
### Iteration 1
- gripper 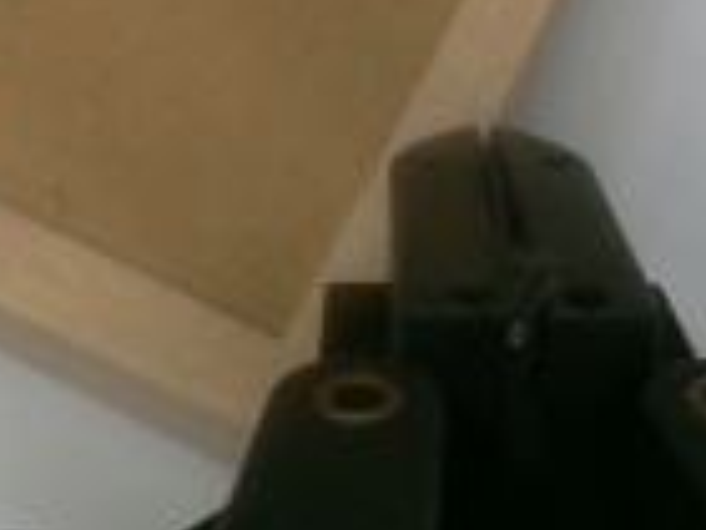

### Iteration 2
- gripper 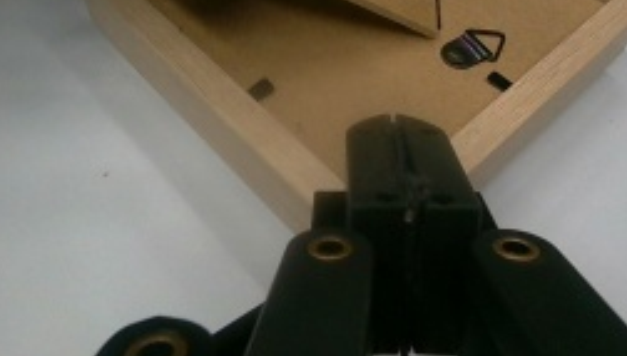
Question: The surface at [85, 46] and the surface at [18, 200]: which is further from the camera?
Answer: the surface at [85, 46]

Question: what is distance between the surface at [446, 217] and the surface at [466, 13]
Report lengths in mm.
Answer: 98 millimeters

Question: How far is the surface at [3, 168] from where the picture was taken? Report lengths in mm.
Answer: 155 millimeters

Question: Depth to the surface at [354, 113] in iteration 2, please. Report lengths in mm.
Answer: 134 millimeters

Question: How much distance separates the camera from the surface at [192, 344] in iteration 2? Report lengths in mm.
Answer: 60 millimeters

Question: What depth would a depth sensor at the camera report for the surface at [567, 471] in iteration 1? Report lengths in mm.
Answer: 76 millimeters

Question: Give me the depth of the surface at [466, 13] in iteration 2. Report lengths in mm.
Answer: 151 millimeters

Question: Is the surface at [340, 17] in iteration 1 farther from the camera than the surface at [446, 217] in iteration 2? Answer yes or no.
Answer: yes

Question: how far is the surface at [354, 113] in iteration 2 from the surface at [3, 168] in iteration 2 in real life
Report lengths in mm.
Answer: 100 millimeters

